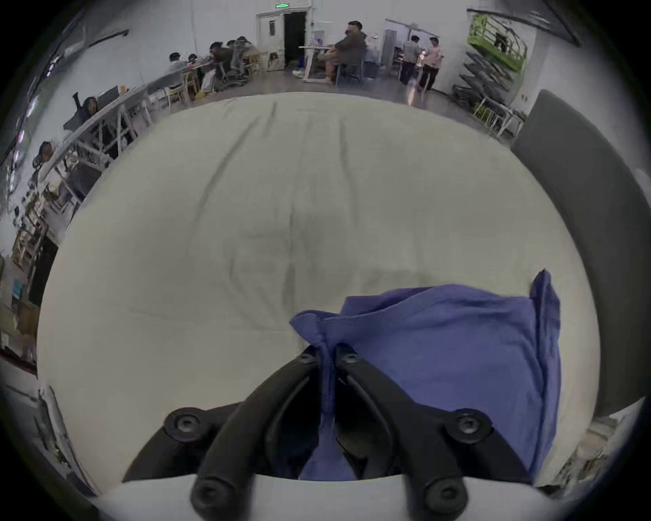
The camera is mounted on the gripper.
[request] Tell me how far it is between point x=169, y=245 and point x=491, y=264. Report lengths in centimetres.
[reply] 52
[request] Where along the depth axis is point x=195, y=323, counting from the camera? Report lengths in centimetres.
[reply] 18
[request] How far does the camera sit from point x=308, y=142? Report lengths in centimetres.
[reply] 36
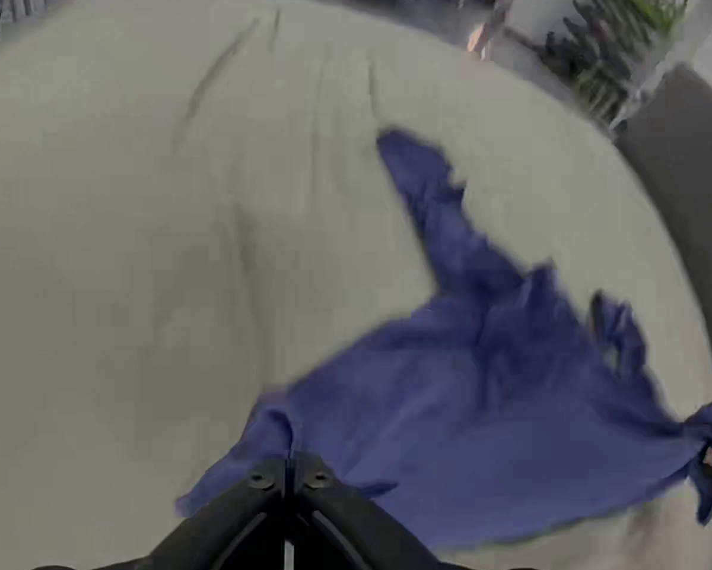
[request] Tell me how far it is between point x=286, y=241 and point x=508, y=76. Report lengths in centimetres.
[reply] 100
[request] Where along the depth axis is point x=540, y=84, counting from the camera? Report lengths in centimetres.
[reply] 340
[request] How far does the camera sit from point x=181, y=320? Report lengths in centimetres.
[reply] 21
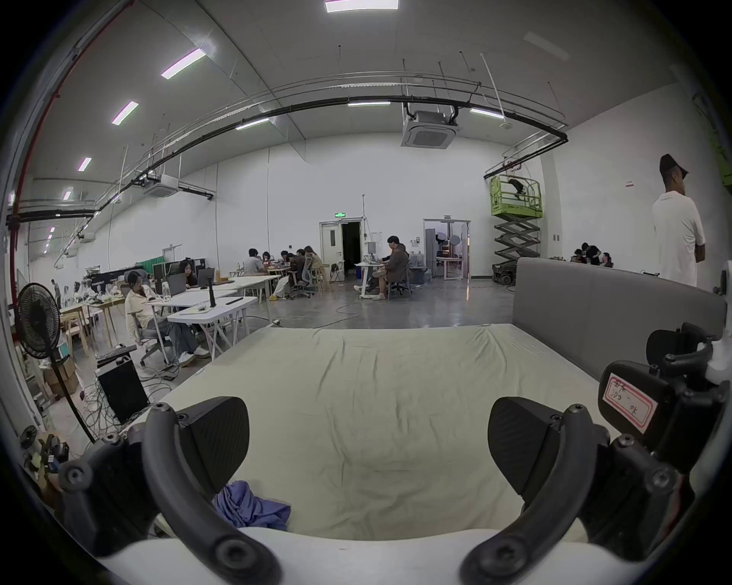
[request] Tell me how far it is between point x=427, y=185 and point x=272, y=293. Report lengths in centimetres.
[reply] 595
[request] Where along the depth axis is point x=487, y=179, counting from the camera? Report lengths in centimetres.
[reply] 643
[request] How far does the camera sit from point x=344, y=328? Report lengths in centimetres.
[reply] 301
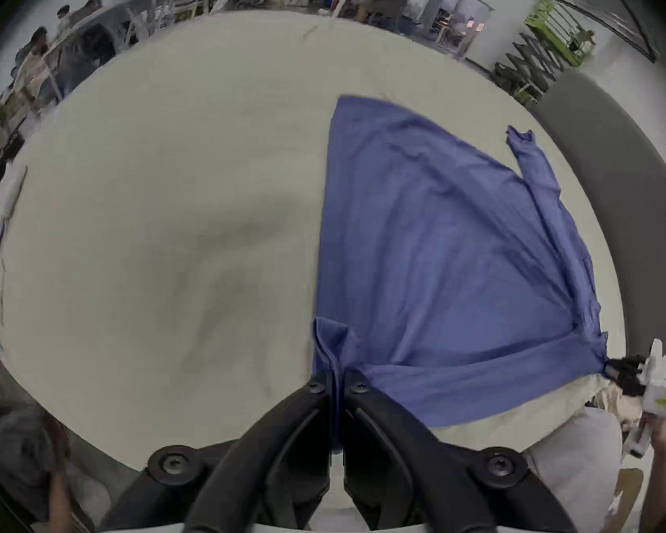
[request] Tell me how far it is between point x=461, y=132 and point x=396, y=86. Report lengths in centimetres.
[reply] 14
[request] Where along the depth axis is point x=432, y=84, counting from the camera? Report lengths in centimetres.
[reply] 39
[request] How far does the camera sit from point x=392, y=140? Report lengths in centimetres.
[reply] 24
